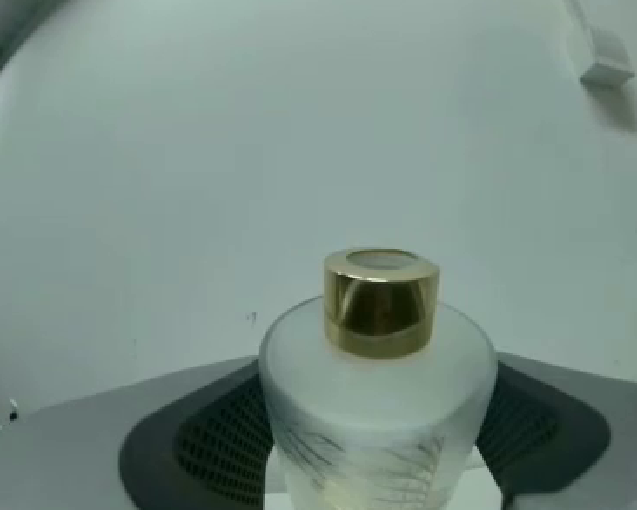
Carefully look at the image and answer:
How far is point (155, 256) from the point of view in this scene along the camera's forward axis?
1.211 ft

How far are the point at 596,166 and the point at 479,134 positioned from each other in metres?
0.18

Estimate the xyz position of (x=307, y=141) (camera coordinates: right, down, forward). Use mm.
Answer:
(-17, -138, 307)

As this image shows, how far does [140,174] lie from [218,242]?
193mm

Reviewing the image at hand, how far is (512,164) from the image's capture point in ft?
0.80

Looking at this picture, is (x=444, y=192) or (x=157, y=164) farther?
(x=157, y=164)

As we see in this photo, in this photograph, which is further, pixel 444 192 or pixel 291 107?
pixel 291 107

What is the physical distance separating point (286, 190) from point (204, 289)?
0.17 metres

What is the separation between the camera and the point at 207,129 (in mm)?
347

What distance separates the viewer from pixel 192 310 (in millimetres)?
351

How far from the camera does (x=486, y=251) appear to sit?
254 millimetres

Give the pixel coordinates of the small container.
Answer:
[378, 390]

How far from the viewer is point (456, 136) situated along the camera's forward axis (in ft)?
0.86

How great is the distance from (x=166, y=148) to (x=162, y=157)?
0.046 feet

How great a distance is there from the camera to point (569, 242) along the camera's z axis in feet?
0.74

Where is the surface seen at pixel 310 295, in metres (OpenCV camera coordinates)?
(-0.009, 0.046, 0.305)

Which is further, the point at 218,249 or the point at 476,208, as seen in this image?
the point at 218,249

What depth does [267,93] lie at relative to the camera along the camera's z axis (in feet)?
1.06
